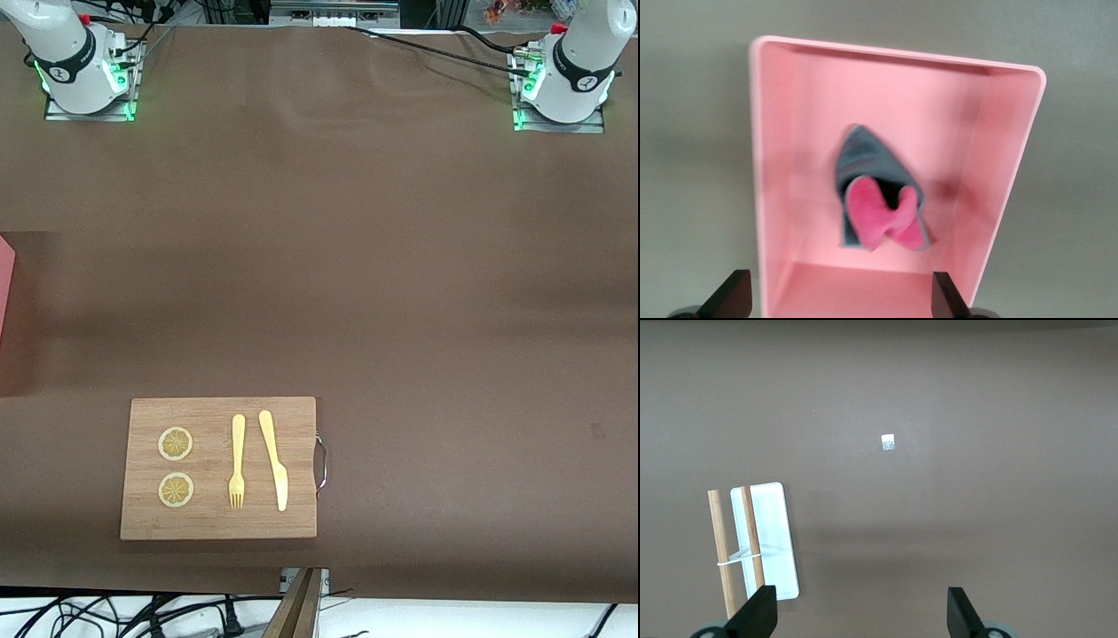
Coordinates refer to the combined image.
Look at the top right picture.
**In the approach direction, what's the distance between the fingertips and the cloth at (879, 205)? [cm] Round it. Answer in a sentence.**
Moving straight along its axis, the tool tip reaches the level of the cloth at (879, 205) after 17 centimeters.

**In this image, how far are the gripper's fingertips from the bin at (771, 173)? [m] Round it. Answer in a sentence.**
From the fingertips, the distance to the bin at (771, 173) comes to 0.19 meters.

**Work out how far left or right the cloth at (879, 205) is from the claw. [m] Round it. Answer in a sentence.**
The left/right gap between the gripper fingers and the cloth at (879, 205) measures 0.03 meters to the right.

